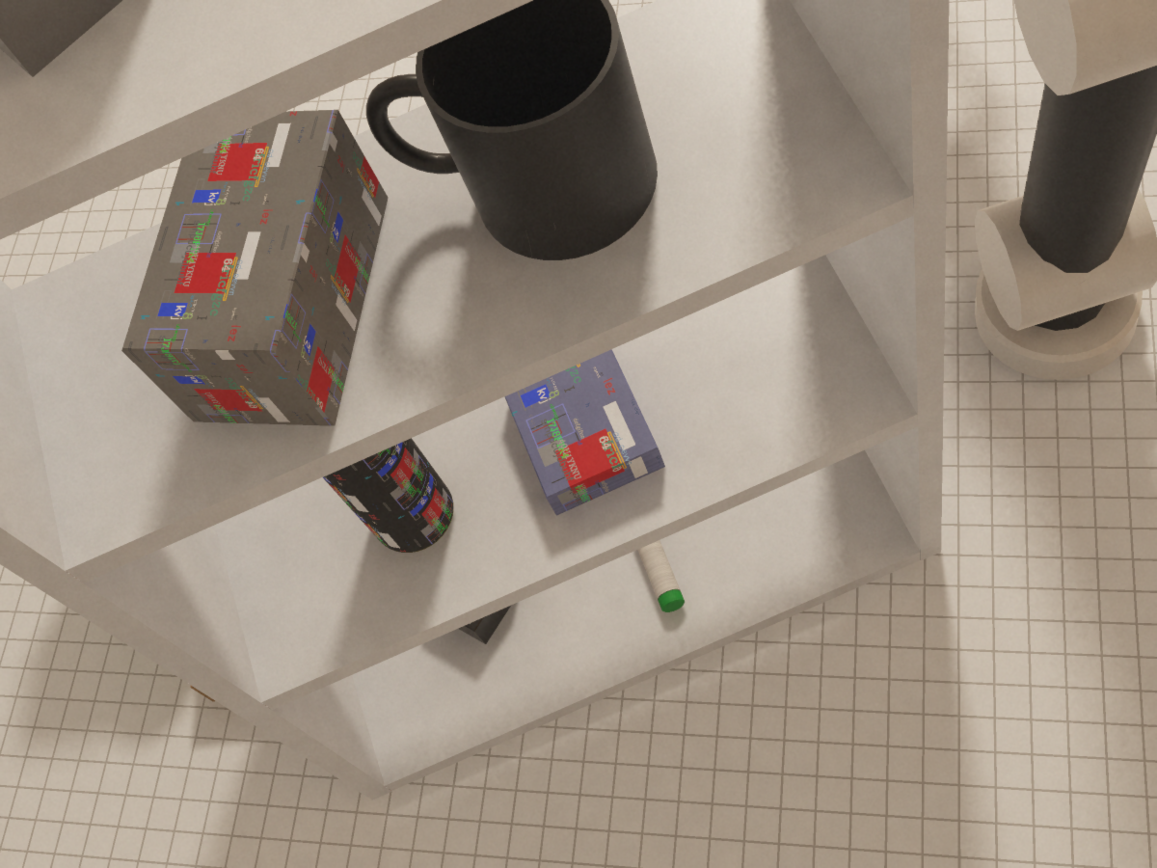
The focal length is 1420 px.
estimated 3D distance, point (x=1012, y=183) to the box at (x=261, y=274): 75.5 centimeters.
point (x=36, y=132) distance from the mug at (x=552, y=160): 21.8 centimeters.
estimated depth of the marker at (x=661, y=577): 105.0 centimeters.
